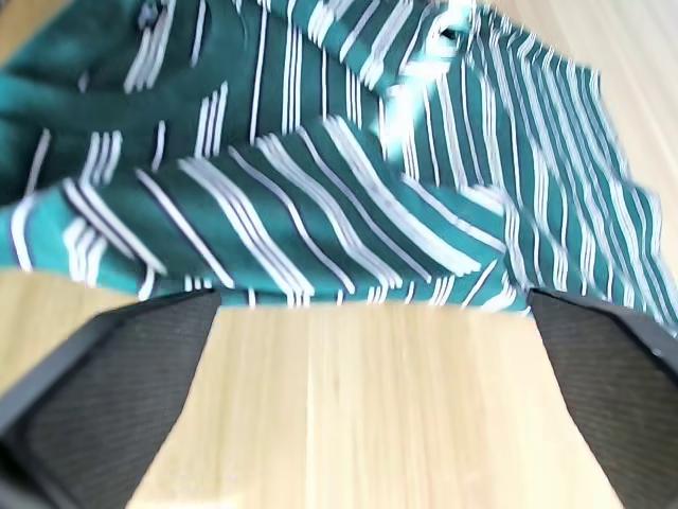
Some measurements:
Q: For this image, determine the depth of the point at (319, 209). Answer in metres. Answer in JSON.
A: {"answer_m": 0.158}
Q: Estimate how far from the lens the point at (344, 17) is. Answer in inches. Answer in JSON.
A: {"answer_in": 8.0}
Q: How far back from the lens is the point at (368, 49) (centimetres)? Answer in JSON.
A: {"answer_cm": 20.6}
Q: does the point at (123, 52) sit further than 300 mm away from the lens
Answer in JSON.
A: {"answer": false}
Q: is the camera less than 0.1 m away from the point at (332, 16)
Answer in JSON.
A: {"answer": false}
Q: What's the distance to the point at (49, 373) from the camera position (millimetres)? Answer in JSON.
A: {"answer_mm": 51}
